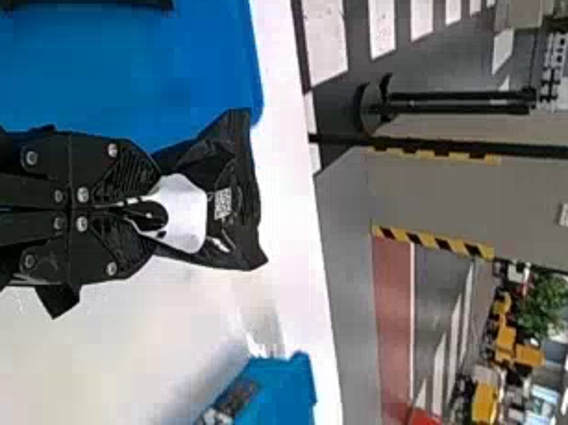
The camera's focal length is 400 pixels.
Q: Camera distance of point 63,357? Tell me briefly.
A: Approximately 0.34 m.
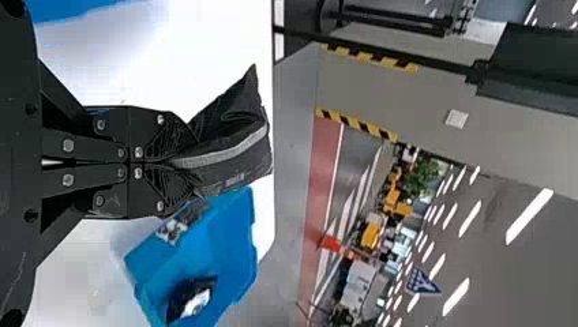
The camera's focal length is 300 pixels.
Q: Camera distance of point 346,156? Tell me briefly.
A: Approximately 4.59 m.
